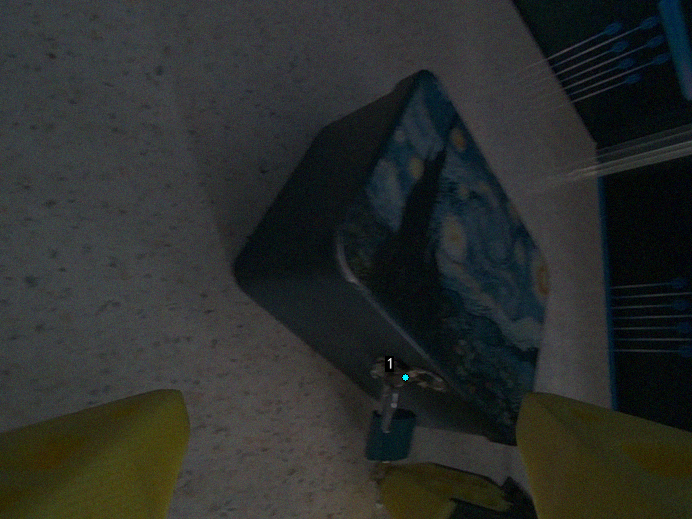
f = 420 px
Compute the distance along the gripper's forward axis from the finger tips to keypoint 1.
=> Roughly 8.3cm
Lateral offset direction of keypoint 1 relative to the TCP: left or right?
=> Right
